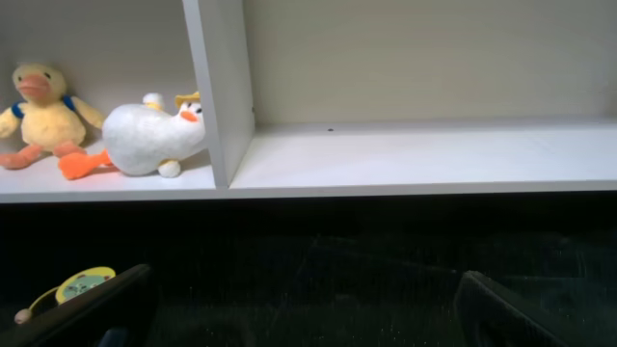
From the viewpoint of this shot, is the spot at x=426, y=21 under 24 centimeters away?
no
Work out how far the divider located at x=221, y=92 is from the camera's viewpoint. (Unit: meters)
Roughly 0.310 meters.
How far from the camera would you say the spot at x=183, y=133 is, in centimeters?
Somewhere near 33.7 centimeters.
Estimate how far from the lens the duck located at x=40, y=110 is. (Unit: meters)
Roughly 0.380 meters from the viewpoint.
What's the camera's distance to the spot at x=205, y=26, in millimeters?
It's 272 millimeters away.
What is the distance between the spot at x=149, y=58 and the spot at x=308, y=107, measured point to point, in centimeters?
Straight line: 23.1 centimeters.
